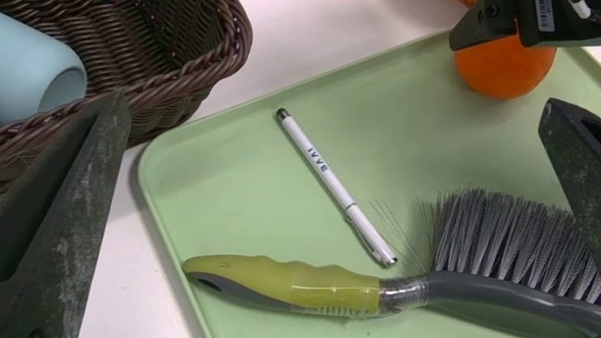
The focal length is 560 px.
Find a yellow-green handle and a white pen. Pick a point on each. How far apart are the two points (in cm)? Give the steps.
Yellow-green handle: at (293, 285), depth ≈ 31.9 cm
White pen: at (373, 240), depth ≈ 36.0 cm
Offset in the image plane ≈ 5.5 cm
Depth offset = 36.0 - 31.9 = 4.1 cm
Straight-line distance = sqrt(offset in the image plane^2 + depth offset^2) = sqrt(5.5^2 + 4.1^2) = 6.9 cm
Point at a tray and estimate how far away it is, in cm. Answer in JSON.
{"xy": [415, 137], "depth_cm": 41.8}
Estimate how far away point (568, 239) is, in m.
0.33
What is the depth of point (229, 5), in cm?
34.2
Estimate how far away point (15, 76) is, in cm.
33.0
